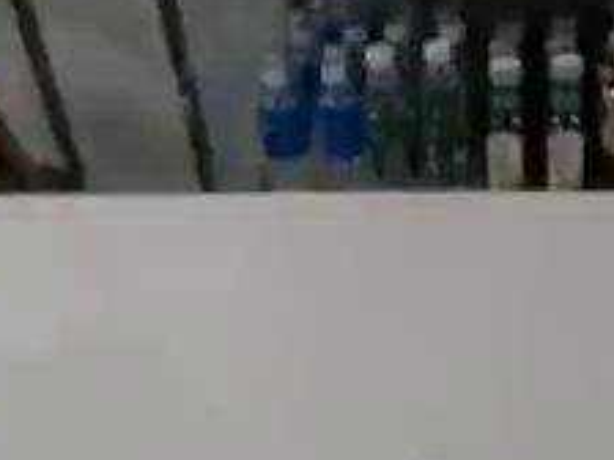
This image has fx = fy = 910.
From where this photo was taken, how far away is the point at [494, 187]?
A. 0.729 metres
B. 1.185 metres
B. 1.185 metres

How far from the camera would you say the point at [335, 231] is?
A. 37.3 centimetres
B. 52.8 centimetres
A. 37.3 centimetres

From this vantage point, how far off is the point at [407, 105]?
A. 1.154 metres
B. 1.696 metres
A. 1.154 metres

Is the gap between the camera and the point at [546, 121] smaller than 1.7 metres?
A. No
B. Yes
B. Yes

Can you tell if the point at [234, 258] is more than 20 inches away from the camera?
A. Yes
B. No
B. No

